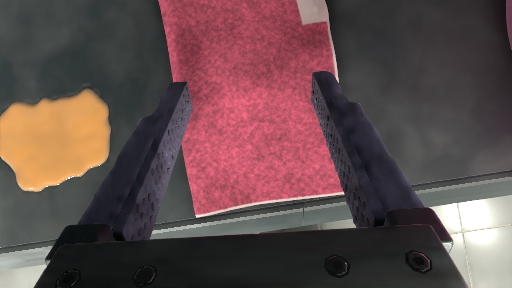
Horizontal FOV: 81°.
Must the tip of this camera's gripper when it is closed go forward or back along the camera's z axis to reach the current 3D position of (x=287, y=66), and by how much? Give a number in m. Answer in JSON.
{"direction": "forward", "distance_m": 0.041}

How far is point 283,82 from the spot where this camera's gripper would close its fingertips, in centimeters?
4.8

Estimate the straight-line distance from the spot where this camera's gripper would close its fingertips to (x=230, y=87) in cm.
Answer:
4.5

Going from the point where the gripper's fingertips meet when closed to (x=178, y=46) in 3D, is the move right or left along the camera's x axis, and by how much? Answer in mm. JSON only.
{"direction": "left", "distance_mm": 50}

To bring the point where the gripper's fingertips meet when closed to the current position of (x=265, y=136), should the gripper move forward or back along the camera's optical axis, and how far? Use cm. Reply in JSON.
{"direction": "forward", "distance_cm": 3.9}

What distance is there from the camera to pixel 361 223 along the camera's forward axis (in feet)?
0.296

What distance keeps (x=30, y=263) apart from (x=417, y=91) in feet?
1.053

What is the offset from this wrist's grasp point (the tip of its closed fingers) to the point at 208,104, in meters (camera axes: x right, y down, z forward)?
(-0.029, 0.003, 0.037)

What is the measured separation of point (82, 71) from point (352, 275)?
0.750 ft

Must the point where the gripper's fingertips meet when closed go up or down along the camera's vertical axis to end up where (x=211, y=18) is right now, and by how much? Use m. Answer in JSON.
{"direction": "up", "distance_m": 0.058}

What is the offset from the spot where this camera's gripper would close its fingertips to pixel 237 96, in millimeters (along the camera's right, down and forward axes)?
(-10, -3, 42)

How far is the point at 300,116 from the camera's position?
0.673ft

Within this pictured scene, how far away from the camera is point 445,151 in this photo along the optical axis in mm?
205

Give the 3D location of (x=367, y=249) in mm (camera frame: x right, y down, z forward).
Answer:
(22, 21, 59)

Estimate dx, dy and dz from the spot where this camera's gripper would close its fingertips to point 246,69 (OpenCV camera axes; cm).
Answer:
(-0.4, -2.2, 4.1)

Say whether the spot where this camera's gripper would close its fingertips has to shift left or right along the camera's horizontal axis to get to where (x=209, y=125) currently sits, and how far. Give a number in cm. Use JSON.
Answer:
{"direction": "left", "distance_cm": 2.9}

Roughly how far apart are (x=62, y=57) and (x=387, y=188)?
23.4 centimetres

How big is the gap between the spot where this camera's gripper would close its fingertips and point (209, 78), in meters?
0.053

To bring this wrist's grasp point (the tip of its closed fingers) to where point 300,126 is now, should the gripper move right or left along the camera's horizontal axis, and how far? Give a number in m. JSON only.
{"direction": "right", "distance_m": 0.034}

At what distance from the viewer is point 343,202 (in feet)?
0.675
